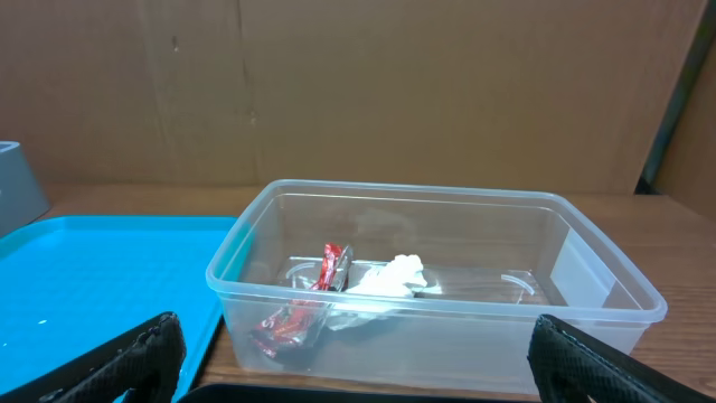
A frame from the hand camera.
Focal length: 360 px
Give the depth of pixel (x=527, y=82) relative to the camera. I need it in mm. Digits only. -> 568
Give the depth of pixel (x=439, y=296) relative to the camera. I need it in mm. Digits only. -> 385
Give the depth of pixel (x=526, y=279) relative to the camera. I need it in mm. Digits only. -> 411
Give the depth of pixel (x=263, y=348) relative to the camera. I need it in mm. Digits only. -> 285
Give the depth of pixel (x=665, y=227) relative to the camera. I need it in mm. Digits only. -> 529
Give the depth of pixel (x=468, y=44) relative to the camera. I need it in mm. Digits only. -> 543
